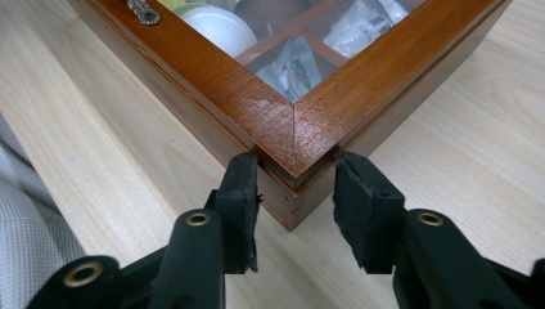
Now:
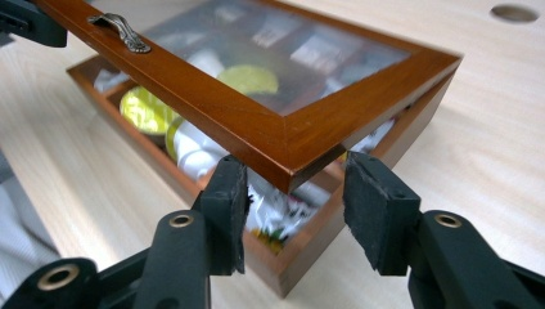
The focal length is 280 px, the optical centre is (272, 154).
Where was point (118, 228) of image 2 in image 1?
[102, 145]
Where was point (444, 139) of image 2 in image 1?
[486, 74]
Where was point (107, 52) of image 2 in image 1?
moved
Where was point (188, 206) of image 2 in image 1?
[184, 125]
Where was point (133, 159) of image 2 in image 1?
[120, 69]
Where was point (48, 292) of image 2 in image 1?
on the gripper
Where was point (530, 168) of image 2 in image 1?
out of view
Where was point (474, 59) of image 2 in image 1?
out of view
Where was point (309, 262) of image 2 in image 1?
[325, 193]
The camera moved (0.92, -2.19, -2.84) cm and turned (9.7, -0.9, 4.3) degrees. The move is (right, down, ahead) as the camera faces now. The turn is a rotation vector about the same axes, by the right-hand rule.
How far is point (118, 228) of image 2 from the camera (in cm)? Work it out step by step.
Match in image 1: (102, 145)
Lens distortion: small
Without the rotation = (102, 145) rotated by (-9.7, 0.9, -4.3) degrees = (107, 205)
Shift in y = 205 − 228 = -23 px
Pixels from centre = 205 − 154 = 51 px
Depth = (focal length × move down − pixels from centre × move ahead) / shift = (280 × (-2.19) − 51 × (-2.84)) / (-23) = (-613.2 − (-144.84)) / (-23) = -468.36 / (-23) = 20.4 cm
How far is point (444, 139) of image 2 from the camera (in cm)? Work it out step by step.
Match in image 1: (486, 74)
Lens distortion: small
Without the rotation = (486, 74) rotated by (-9.7, 0.9, -4.3) degrees = (480, 107)
Shift in x = 480 − 444 = 36 px
Pixels from centre = 480 − 272 = 208 px
Depth = (focal length × move right − pixels from centre × move ahead) / shift = (280 × 0.92 − 208 × (-2.84)) / 36 = (257.6 − (-590.72)) / 36 = 848.32 / 36 = 23.6 cm
